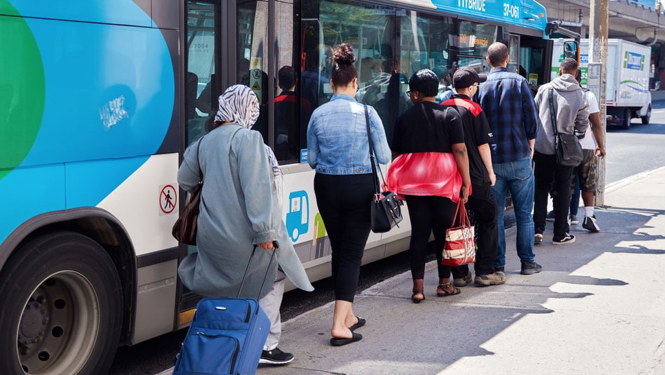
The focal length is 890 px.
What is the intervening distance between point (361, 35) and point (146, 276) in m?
3.14

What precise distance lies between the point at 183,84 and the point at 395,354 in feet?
6.78

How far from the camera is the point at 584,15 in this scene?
60029 mm

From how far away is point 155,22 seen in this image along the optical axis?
16.1 ft

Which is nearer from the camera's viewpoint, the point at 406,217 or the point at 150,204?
the point at 150,204

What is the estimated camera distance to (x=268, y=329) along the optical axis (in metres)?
4.62

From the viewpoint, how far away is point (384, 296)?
23.0 feet

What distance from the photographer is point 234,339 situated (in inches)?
170

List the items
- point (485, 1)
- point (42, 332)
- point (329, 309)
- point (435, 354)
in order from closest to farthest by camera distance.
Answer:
point (42, 332) → point (435, 354) → point (329, 309) → point (485, 1)

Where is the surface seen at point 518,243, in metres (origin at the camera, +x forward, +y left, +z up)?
(7.81, -1.64, -0.49)

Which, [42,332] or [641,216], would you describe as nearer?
[42,332]

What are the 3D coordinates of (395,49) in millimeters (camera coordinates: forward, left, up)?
(7859, -555, 1227)

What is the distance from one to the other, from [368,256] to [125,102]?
3.52m

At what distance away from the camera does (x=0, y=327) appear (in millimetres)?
4036

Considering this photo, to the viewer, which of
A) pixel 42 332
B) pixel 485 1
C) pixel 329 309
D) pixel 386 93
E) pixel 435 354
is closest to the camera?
pixel 42 332

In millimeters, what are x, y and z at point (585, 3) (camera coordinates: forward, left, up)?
(54283, -15525, 11265)

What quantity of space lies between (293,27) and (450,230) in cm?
188

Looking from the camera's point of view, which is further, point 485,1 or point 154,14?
point 485,1

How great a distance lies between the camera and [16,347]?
416 cm

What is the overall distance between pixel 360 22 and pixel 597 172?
5845mm

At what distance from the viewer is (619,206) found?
12243 millimetres

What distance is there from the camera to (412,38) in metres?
8.17

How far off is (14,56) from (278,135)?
246 cm
